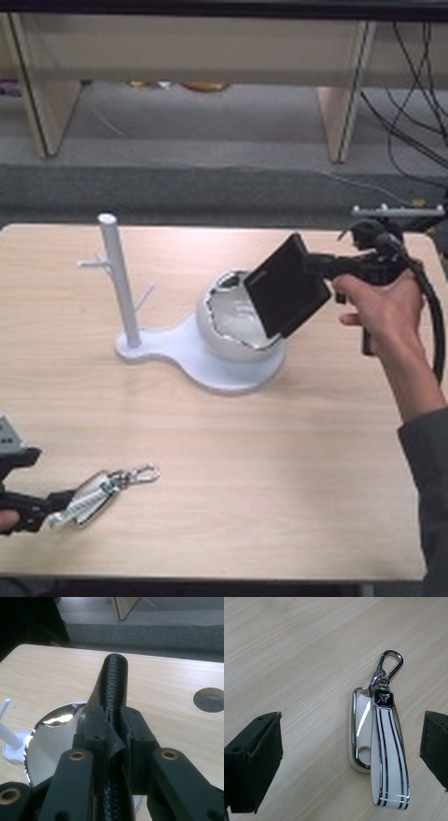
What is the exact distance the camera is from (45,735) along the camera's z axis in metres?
0.23

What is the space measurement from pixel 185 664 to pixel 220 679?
2.60 inches

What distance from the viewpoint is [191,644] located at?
58.66 inches

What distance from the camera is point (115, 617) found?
1.77 meters

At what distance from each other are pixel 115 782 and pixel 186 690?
0.29 metres

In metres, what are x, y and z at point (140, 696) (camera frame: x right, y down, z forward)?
(0.049, -0.022, 0.364)

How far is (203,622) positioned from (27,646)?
1.31 metres

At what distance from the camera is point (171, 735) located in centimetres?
30.8

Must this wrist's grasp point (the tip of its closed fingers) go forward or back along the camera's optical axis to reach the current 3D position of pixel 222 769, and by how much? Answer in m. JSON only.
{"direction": "forward", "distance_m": 0.153}

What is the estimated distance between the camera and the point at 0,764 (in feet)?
1.13

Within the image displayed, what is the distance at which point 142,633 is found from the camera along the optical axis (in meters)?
1.62

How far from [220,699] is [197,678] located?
5.0 cm

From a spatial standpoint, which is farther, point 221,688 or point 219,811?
point 221,688

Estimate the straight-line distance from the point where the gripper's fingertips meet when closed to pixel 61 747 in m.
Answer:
0.13

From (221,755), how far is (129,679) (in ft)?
0.65

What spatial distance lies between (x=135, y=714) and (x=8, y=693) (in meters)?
0.45

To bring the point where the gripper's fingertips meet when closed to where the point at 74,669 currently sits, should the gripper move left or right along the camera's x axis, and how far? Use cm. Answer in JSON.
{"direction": "left", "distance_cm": 8.4}

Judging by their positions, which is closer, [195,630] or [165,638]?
[195,630]

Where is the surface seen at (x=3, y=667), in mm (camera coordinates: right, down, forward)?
(-304, -116, 538)

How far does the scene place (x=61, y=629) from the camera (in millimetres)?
1532

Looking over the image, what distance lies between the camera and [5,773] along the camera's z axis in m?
0.33

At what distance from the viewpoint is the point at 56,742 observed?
22.6 centimetres

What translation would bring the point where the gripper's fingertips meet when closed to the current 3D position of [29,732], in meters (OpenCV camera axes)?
(-0.148, 0.037, 0.243)

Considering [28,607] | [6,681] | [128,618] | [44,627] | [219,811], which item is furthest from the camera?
[128,618]

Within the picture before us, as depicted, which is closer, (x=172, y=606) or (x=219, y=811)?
(x=219, y=811)

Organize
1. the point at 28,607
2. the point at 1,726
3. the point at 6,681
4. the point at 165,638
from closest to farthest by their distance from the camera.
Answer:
the point at 1,726, the point at 6,681, the point at 28,607, the point at 165,638

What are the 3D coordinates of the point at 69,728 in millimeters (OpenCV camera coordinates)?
(-47, 21, 220)
